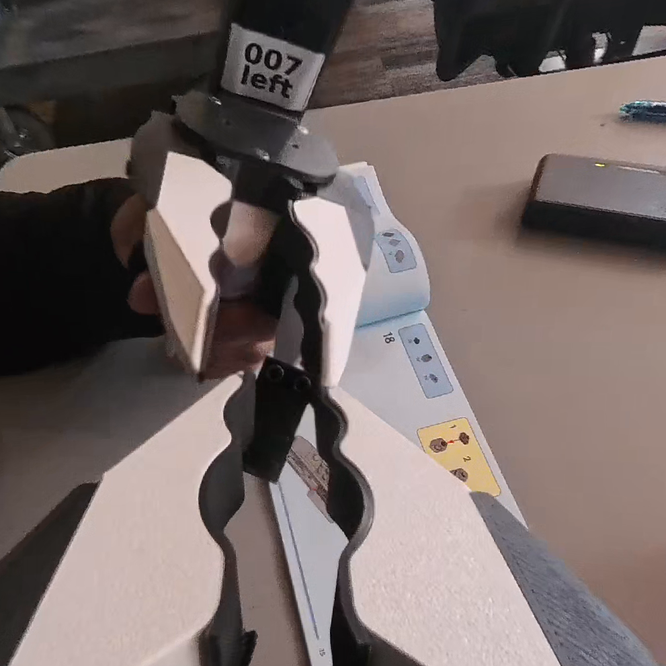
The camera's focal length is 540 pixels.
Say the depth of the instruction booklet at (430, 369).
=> Approximately 34.3 cm.
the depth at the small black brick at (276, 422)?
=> Approximately 14.5 cm.
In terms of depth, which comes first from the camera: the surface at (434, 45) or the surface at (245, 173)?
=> The surface at (245, 173).
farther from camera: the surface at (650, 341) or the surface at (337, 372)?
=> The surface at (650, 341), it's more distant.
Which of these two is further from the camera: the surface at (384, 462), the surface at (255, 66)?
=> The surface at (255, 66) is further away.
